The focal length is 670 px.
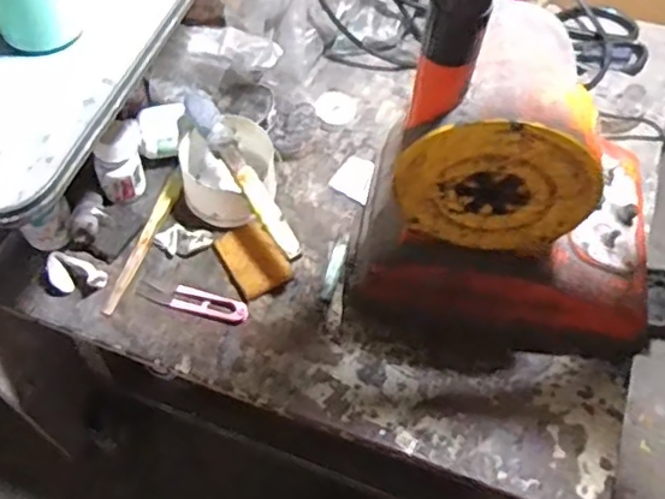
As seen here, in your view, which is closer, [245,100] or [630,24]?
[245,100]

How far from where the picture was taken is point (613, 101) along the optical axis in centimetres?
71.7

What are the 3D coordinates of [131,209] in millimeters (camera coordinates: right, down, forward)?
(-196, -39, 640)

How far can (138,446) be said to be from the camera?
2.893 feet

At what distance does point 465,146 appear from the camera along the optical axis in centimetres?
44.2

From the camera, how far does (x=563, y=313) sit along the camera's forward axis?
550mm

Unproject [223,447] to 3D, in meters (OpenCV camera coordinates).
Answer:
(-0.143, 0.259, 0.865)

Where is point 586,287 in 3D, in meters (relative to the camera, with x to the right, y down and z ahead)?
(0.190, 0.029, 0.535)

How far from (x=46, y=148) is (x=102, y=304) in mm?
189

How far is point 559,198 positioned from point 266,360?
0.268 metres

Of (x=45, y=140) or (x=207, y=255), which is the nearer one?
(x=45, y=140)

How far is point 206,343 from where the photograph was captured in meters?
0.581

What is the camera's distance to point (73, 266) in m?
0.588

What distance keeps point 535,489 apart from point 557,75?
0.310 meters

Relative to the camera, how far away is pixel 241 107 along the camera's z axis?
0.700 metres

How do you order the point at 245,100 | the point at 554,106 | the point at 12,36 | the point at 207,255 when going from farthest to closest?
the point at 245,100 → the point at 207,255 → the point at 12,36 → the point at 554,106

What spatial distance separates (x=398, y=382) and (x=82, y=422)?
48.6cm

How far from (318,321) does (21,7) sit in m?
0.345

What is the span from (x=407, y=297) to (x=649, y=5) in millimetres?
551

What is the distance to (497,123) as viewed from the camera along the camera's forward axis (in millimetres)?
426

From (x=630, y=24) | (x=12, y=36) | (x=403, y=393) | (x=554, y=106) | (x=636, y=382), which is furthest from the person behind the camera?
(x=636, y=382)

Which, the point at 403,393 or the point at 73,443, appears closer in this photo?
the point at 403,393

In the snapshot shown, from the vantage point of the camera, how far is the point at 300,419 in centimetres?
55.4
